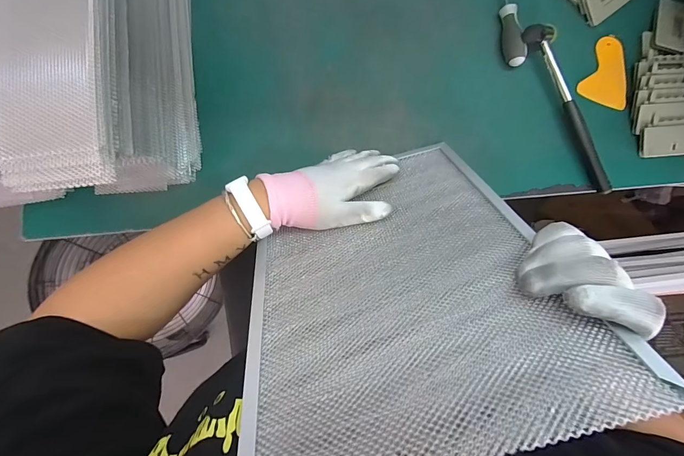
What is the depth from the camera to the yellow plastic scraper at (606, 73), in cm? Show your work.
Edges: (608, 35), (608, 108)
True size across the view ≈ 10.6 cm
Size in the image = 108 - 35 = 73 px
Focal length ≈ 330 px
Distance = focal length × true size / size in the image = 330 × 10.6 / 73 = 47.9 cm
